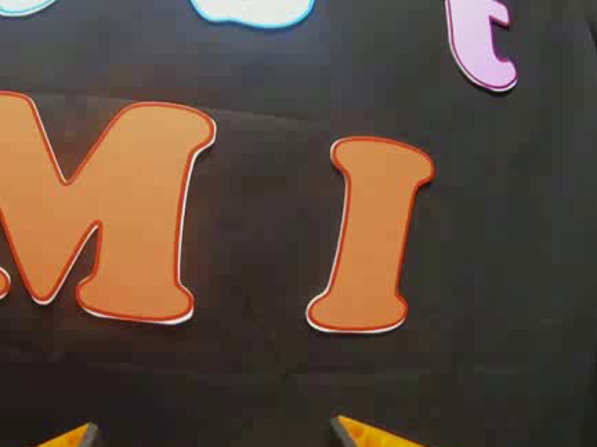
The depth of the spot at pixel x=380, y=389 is 631 mm.
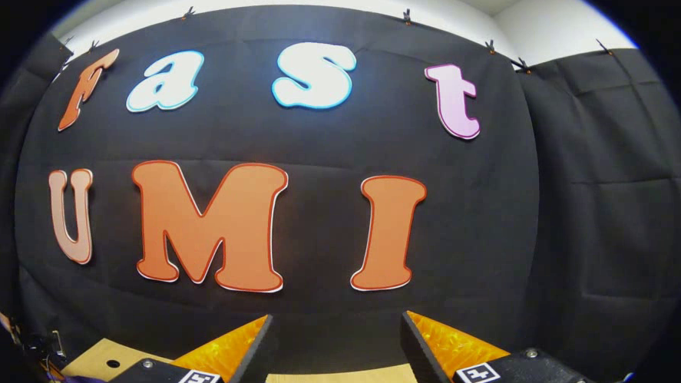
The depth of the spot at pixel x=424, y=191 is 548 mm.
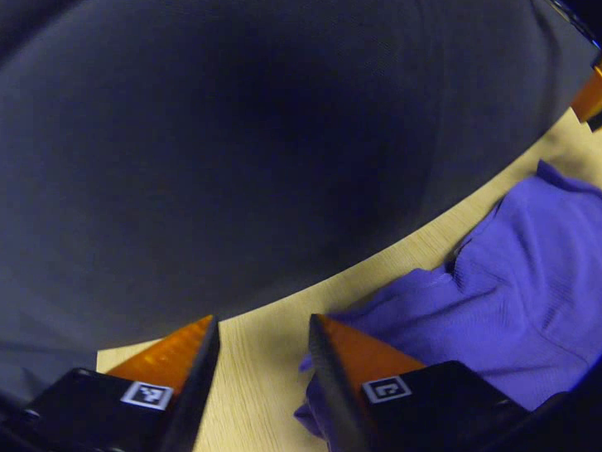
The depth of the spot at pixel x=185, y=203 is 124 mm.
